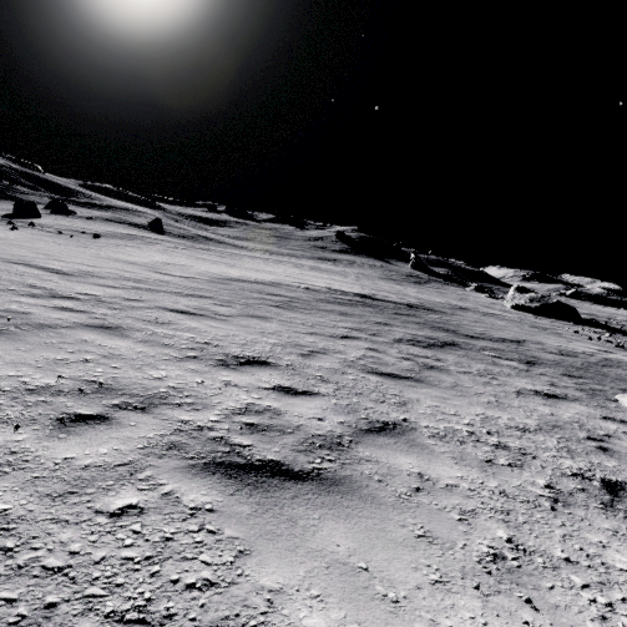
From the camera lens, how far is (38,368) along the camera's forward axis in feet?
11.9

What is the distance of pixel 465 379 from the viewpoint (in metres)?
7.55

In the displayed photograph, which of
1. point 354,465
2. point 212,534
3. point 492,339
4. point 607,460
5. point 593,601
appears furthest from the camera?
point 492,339

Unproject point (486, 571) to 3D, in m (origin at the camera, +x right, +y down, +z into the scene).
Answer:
(0.96, 1.44, 2.29)

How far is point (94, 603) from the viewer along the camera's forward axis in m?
1.49

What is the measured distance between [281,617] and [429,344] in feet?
32.3

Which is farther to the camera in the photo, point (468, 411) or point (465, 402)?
point (465, 402)

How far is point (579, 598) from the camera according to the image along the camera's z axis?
2.24 meters

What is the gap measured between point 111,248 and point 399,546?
801 inches

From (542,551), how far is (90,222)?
41637 mm

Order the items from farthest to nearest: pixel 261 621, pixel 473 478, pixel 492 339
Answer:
pixel 492 339, pixel 473 478, pixel 261 621

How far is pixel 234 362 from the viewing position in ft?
17.6

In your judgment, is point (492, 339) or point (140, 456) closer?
point (140, 456)

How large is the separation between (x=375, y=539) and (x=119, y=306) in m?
6.56

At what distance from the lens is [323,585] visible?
6.18ft

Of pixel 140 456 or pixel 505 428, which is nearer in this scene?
pixel 140 456

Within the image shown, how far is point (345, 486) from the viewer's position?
2.83 metres

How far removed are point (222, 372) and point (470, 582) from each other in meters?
3.36

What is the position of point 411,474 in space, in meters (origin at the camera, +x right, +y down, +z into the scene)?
(0.79, 1.30, 3.28)

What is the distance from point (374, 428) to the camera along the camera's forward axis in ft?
13.5

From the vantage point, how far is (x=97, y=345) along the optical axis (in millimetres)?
4713

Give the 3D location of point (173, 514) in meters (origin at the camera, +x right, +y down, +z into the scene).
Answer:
(-0.76, 1.08, 2.11)

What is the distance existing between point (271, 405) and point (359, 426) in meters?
0.92
